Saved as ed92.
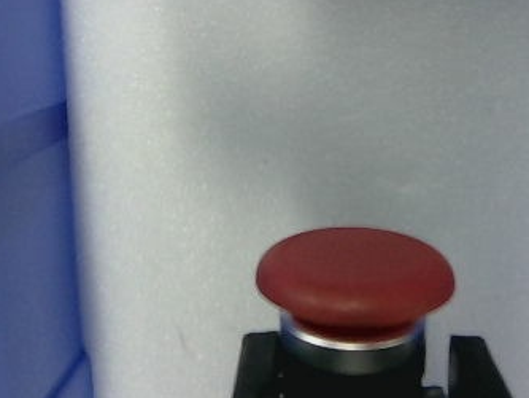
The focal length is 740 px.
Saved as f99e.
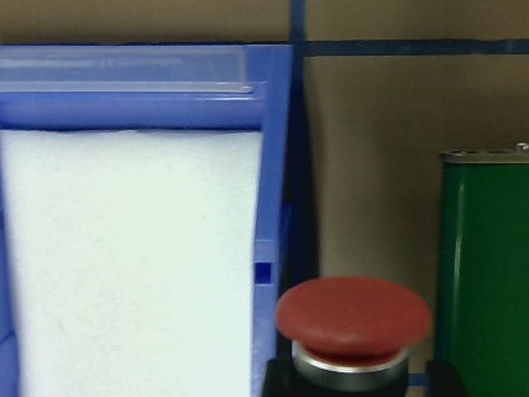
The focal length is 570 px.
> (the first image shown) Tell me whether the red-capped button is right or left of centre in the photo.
right
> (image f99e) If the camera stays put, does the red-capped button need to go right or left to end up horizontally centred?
left
